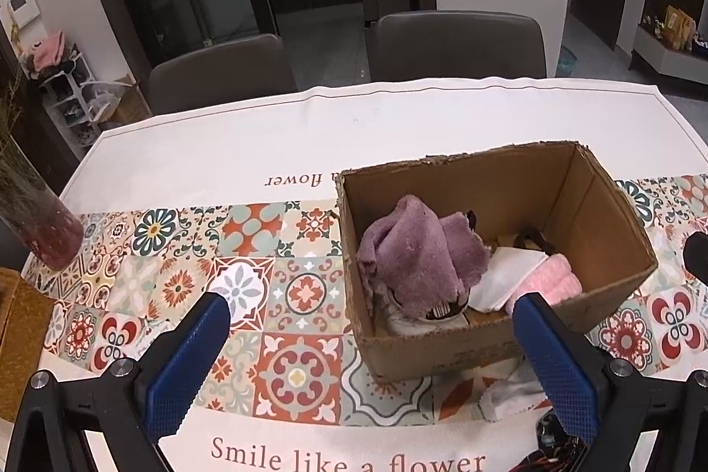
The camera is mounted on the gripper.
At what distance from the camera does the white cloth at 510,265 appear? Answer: ~33.0cm
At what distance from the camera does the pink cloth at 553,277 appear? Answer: ~29.0cm
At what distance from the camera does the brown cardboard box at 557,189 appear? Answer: ~33.3cm
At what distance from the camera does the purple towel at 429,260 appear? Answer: ~28.2cm
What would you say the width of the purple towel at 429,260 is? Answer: ~10.1cm
